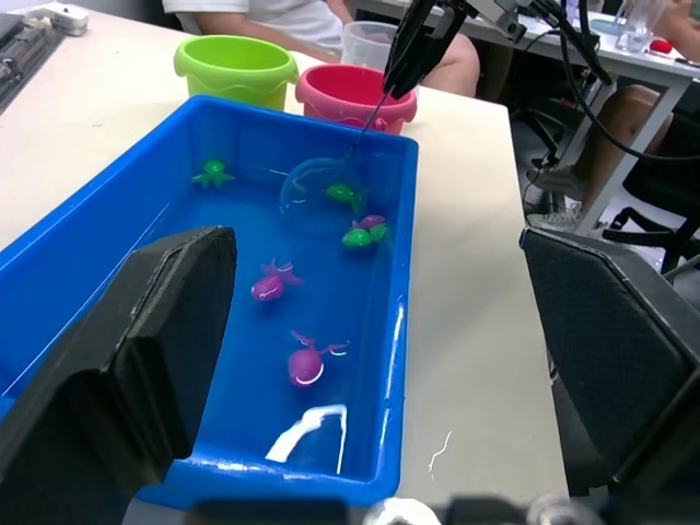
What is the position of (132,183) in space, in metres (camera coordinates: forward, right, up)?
(0.261, -0.131, 0.049)

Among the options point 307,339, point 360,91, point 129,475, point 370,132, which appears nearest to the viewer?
point 129,475

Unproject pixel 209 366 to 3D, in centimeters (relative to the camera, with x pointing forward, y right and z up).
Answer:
(7.9, -2.5, -1.9)

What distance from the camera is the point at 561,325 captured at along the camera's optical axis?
0.268 feet

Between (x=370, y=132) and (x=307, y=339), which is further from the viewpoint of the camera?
(x=370, y=132)

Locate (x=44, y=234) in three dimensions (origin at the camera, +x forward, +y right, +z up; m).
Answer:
(0.198, -0.141, 0.013)

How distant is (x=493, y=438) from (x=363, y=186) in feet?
0.69

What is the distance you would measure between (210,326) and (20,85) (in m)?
0.54

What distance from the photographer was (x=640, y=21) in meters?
1.01

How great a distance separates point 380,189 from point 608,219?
1.55 meters

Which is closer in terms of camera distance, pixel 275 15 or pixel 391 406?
pixel 391 406

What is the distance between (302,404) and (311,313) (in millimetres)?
61

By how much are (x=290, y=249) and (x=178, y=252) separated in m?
0.24

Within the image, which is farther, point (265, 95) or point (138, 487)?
point (265, 95)

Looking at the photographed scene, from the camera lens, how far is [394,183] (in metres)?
0.34

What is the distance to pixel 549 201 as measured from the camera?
5.145 feet

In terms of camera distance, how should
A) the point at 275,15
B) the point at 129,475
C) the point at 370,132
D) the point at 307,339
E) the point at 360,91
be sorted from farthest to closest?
the point at 275,15
the point at 360,91
the point at 370,132
the point at 307,339
the point at 129,475

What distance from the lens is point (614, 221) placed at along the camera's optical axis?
1.56 m

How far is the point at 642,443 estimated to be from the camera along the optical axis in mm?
61

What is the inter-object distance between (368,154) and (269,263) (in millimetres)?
118

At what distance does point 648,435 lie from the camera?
60mm

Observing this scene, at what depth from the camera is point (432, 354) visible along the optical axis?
270 mm

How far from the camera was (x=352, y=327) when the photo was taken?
0.856ft
